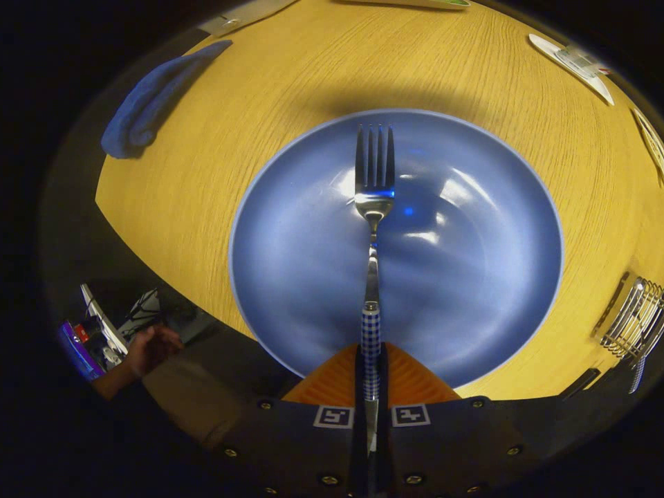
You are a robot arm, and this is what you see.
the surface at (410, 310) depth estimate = 5.7 inches.
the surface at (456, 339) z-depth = 5.5 inches.
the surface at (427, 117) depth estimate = 3.7 inches.
